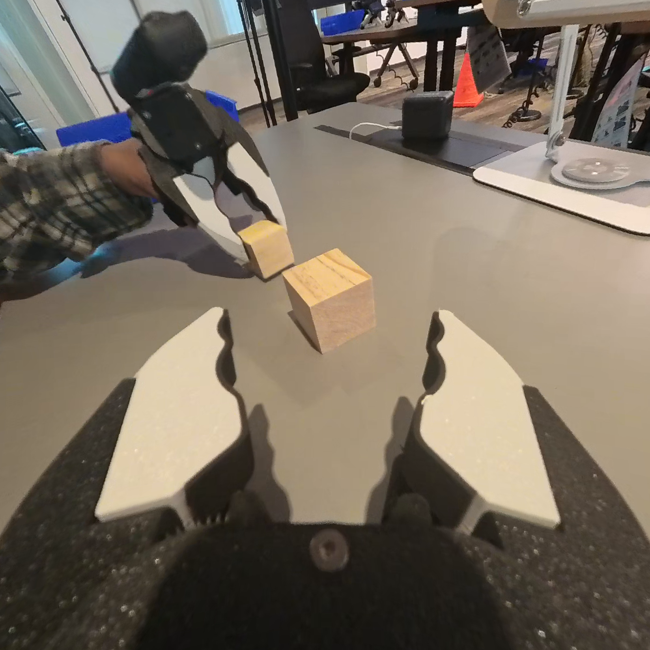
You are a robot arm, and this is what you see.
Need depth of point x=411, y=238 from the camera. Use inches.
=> It's roughly 13.4 inches from the lens.
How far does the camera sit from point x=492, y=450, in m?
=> Somewhere near 0.068 metres.
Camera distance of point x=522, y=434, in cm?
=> Its depth is about 7.2 centimetres.
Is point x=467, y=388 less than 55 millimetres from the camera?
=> No
